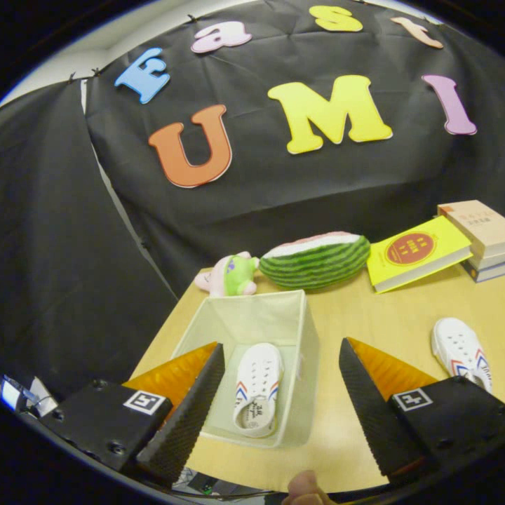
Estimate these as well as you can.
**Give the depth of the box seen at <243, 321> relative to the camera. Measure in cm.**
I'd say 39.9 centimetres.

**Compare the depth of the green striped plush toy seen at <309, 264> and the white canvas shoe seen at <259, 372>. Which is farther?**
That's the green striped plush toy.

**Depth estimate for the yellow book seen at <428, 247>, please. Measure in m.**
It's roughly 0.486 metres from the lens.

